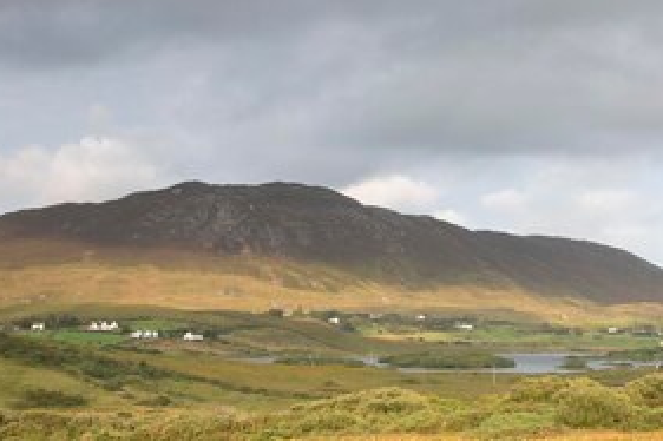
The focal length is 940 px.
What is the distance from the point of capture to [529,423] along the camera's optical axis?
50.6 m

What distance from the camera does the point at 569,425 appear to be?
159 feet

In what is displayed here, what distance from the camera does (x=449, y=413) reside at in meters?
59.0

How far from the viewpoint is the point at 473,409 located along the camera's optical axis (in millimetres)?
60552

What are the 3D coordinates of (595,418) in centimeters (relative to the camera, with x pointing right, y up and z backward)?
(1400, -1055, -4916)

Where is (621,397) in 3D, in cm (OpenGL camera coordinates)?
(1715, -1051, -5487)

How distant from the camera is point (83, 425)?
229ft

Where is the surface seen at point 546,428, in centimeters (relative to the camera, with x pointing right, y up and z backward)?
(1098, -1067, -4749)

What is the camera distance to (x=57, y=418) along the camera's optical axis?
72.5 meters

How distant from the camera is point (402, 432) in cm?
5372

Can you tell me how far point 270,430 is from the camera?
58727mm

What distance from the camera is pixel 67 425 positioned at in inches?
2638
